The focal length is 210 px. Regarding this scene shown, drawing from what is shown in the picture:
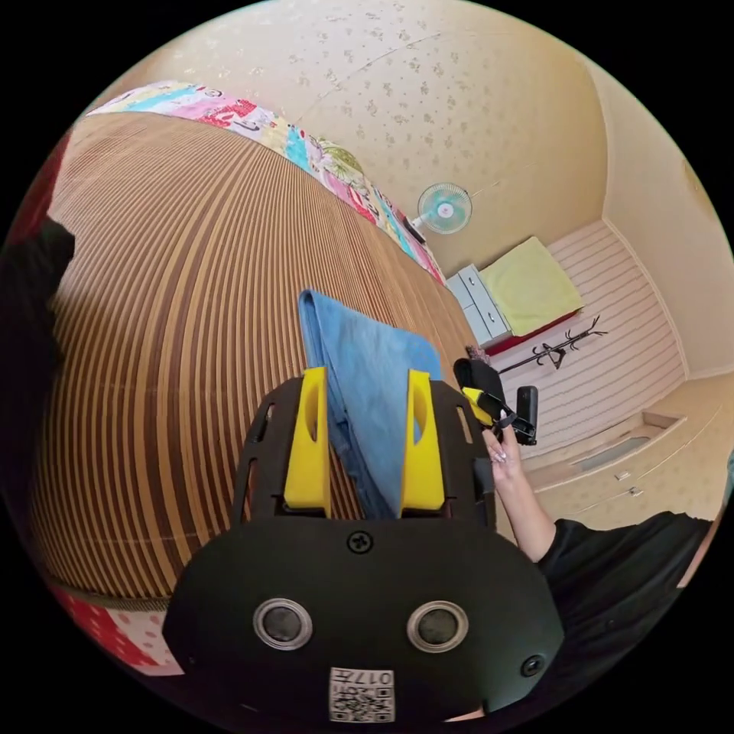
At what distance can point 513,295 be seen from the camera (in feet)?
7.454

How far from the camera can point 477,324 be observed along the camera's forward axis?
94.66 inches

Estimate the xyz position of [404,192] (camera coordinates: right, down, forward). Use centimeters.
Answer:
(31.2, -159.5, 146.5)

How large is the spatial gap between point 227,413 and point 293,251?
0.326 m

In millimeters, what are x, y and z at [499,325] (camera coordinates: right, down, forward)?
(1546, -585, 2237)

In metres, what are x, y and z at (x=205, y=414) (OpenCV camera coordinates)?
(-0.148, 0.036, 0.158)

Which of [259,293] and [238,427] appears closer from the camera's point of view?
[238,427]

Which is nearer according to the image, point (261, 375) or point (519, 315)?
point (261, 375)

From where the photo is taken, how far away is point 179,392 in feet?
0.480

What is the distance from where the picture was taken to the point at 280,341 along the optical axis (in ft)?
0.851

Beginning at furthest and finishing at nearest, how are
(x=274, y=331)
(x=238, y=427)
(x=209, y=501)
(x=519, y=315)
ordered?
(x=519, y=315) → (x=274, y=331) → (x=238, y=427) → (x=209, y=501)

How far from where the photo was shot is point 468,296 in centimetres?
246.0

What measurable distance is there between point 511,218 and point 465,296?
1187mm

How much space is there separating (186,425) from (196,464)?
0.034 metres

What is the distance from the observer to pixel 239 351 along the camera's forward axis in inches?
8.28

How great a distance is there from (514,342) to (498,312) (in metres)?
0.570

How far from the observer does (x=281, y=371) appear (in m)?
0.243

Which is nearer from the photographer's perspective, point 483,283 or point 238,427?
point 238,427

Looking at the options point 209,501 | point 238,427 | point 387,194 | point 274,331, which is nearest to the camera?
point 209,501

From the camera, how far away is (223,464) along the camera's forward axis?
6.04 inches

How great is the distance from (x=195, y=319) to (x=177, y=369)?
0.061 meters

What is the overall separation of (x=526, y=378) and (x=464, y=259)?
1.785 metres

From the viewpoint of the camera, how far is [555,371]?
2193 mm
